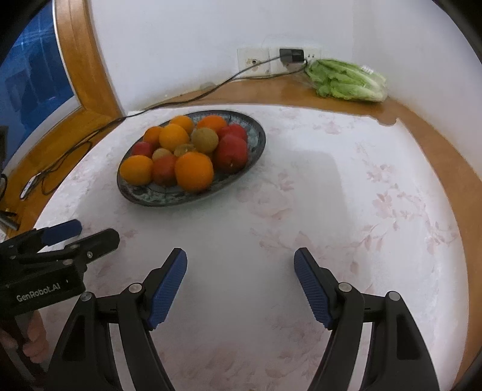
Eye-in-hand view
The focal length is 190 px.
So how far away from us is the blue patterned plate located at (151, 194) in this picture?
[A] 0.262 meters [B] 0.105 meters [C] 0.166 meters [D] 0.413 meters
C

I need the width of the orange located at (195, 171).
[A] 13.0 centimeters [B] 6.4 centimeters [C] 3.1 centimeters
C

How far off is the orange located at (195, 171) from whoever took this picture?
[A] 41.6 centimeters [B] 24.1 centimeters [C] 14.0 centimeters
C

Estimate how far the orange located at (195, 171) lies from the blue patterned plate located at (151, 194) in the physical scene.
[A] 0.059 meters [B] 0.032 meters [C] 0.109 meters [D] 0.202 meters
A

